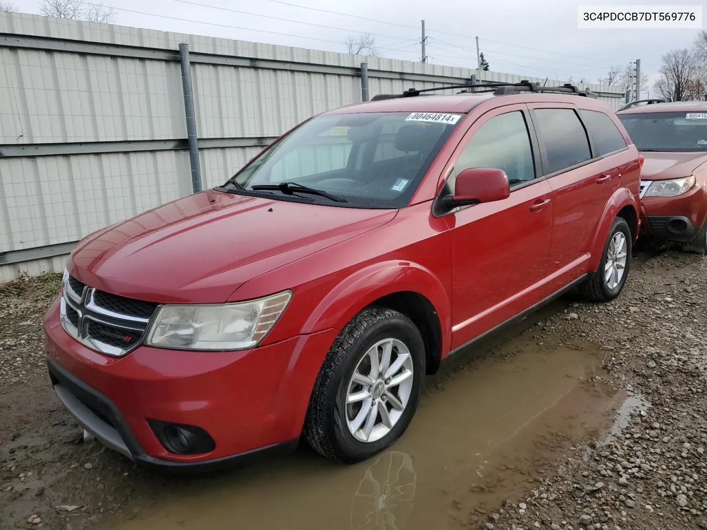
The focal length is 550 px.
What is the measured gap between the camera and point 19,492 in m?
2.55

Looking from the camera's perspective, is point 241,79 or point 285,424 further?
point 241,79

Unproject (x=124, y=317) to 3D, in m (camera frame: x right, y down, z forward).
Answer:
(-0.94, 0.21, 2.25)

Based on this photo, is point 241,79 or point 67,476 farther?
point 241,79

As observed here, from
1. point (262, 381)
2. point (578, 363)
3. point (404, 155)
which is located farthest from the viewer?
point (578, 363)

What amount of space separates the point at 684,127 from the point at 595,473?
6.23 meters

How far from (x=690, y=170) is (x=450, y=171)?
4516 mm

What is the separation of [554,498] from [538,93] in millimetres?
2863

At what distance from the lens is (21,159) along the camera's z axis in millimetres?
5652

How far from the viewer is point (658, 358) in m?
3.76

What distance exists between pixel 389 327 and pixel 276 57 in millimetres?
5976

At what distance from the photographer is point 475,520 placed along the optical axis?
7.59 feet

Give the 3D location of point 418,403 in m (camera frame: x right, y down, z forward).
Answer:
(0.35, 0.75, 2.95)

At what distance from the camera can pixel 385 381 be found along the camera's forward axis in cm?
271

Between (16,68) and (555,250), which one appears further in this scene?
(16,68)

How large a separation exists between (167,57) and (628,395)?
19.8 feet

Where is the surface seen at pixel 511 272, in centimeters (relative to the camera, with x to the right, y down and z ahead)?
(99, 5, 345)

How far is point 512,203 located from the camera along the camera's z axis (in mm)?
3398

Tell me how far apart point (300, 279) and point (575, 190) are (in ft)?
8.56

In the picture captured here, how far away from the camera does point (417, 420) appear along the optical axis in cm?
310

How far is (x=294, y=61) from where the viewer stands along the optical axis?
307 inches

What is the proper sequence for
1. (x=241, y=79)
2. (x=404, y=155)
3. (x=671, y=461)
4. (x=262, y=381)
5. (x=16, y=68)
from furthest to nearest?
(x=241, y=79) → (x=16, y=68) → (x=404, y=155) → (x=671, y=461) → (x=262, y=381)

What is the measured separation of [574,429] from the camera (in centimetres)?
295
